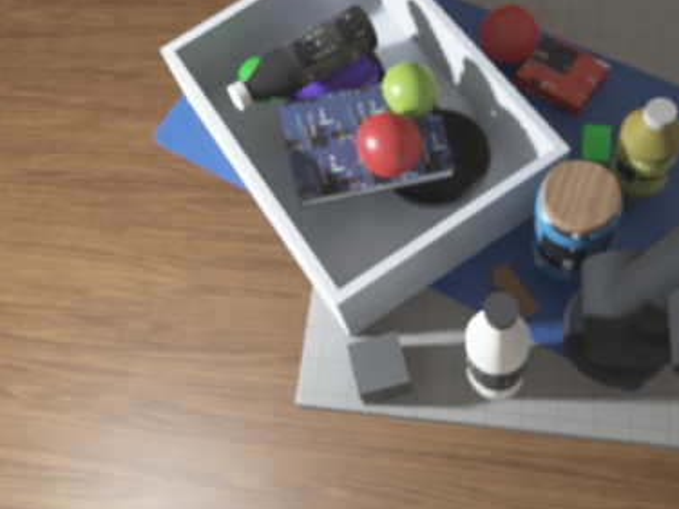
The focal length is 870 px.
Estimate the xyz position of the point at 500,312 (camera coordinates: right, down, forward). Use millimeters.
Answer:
(139, 50, 758)

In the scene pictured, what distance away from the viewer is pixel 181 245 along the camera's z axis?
2.04 metres

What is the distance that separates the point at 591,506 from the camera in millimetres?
1714

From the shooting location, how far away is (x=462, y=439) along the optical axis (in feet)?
5.88

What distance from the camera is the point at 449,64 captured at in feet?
3.49

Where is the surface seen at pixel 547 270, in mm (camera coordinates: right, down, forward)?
(235, 18, 985)

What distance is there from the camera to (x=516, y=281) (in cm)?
98.6

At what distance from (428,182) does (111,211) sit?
1.24 meters

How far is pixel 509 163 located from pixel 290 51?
0.30 m

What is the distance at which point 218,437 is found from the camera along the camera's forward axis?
1.86 metres

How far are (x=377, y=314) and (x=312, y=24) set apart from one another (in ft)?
1.37

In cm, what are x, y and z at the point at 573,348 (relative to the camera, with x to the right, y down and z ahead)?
(24.8, 10.0, 93.4)

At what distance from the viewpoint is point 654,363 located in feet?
2.88

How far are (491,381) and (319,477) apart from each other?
3.263 feet

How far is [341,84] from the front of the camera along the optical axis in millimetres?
1061

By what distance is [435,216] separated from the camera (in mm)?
1044
